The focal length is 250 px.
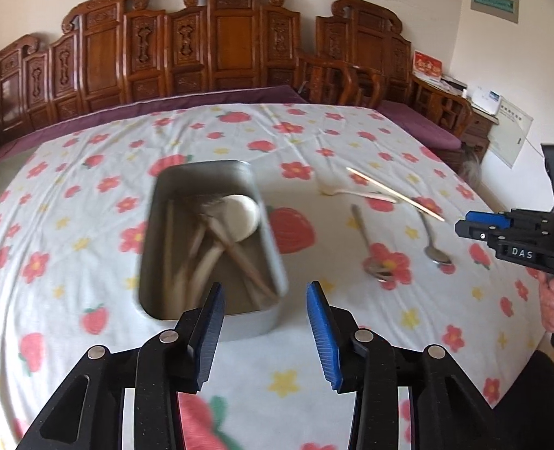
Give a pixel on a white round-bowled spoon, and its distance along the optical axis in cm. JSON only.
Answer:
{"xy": [245, 216], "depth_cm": 28.5}

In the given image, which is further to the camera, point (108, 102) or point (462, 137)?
point (462, 137)

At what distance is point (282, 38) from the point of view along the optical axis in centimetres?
104.3

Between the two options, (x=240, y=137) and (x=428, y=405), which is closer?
(x=428, y=405)

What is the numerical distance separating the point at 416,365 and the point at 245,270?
0.201 metres

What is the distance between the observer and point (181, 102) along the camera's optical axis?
3.126 ft

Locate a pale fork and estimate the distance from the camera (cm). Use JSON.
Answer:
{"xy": [353, 192], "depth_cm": 37.5}

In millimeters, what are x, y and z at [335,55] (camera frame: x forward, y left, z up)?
(1157, -341, 959)

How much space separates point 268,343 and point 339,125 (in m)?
0.544

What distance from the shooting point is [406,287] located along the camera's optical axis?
25.9cm

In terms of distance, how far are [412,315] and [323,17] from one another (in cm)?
147.8

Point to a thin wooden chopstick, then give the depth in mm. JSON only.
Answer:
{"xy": [395, 193], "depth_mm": 388}

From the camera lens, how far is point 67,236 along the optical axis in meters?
0.259

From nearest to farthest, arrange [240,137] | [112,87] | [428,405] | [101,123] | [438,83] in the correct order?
[428,405] < [240,137] < [101,123] < [112,87] < [438,83]

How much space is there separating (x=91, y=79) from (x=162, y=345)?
1.444m

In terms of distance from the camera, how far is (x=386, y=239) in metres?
0.312

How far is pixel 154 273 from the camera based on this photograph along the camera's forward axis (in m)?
0.218

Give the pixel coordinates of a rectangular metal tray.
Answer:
[273, 258]

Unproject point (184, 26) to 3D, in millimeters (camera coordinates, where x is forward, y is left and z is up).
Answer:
(885, 443, 989)

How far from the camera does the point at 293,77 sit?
117.1 centimetres

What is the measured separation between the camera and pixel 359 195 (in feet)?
1.223
